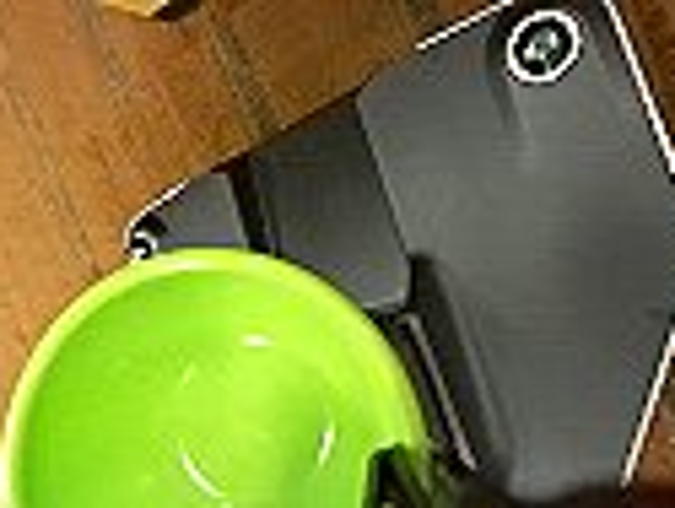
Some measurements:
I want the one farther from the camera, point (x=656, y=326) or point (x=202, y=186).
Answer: Point (x=202, y=186) is further.
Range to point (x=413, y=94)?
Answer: Close to 45.9 centimeters.
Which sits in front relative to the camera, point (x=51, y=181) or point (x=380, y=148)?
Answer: The nearer one is point (x=380, y=148).
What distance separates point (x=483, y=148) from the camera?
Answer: It's 43.9 centimeters away.
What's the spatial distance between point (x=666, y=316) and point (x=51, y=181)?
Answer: 124.6 centimeters
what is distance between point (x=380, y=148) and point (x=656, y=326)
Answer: Best guess: 28.5 centimeters.
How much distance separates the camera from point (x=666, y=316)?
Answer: Point (x=666, y=316) sits about 39.3 centimeters away.
